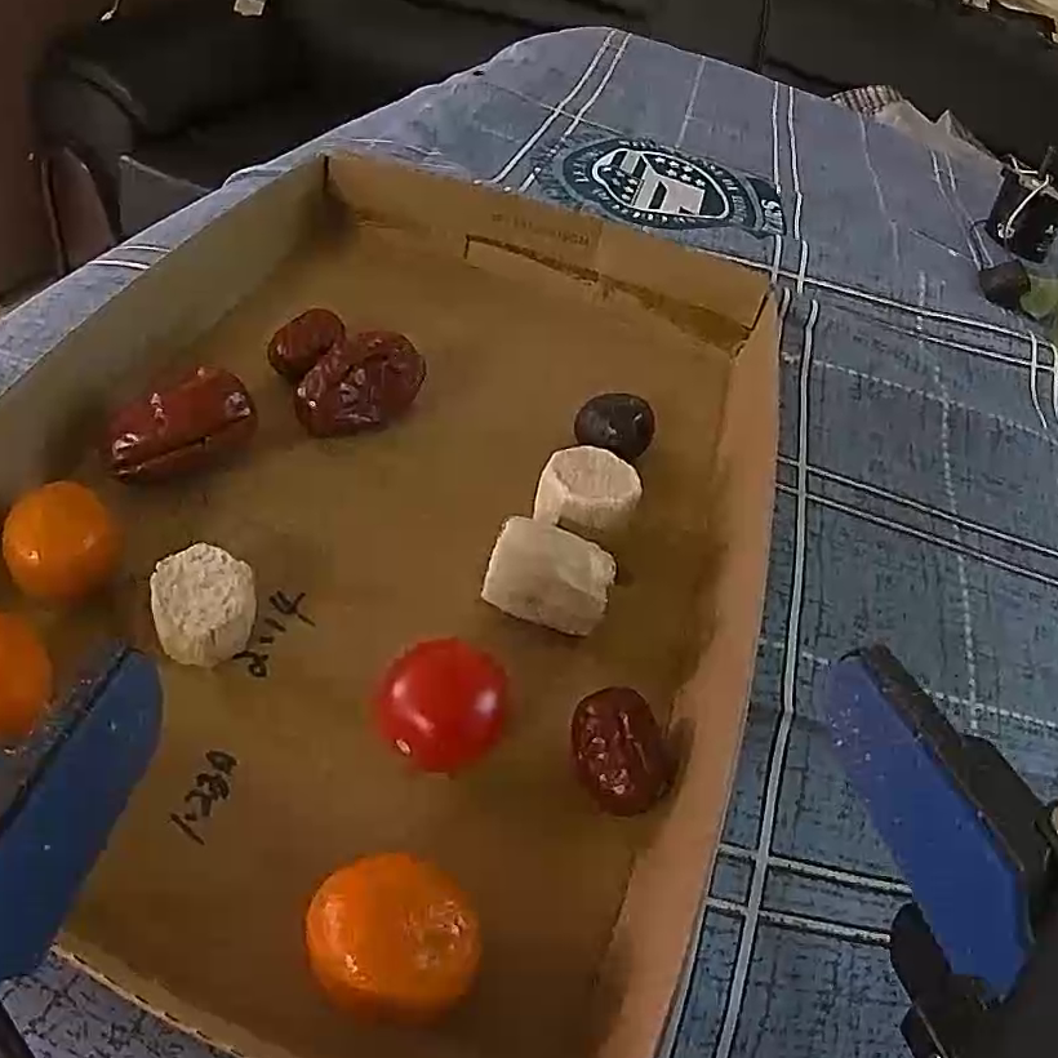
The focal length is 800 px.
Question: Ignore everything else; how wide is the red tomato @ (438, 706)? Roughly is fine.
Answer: Maybe 3 centimetres.

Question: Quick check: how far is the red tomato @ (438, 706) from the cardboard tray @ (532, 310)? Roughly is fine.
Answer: Just about 19 centimetres.

